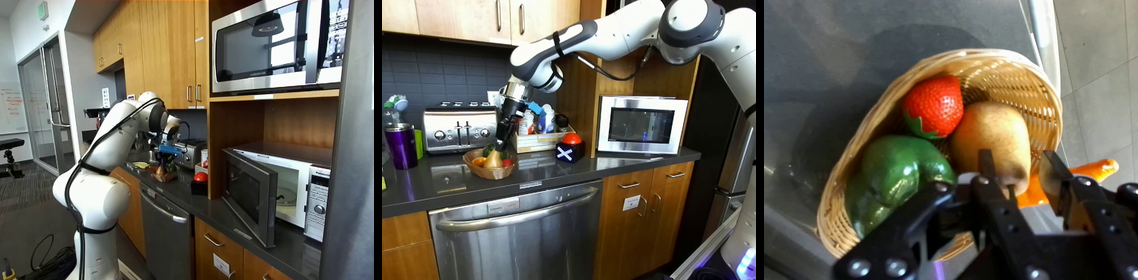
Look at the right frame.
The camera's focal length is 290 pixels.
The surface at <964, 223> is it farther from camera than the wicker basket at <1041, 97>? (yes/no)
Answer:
no
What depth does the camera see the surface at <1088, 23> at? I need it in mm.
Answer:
1201 millimeters
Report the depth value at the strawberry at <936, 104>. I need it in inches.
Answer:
7.5 inches
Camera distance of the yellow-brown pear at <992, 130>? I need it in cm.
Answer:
19.5 centimeters
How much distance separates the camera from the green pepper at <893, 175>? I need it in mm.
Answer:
178 millimeters
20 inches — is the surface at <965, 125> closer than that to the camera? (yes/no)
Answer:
yes
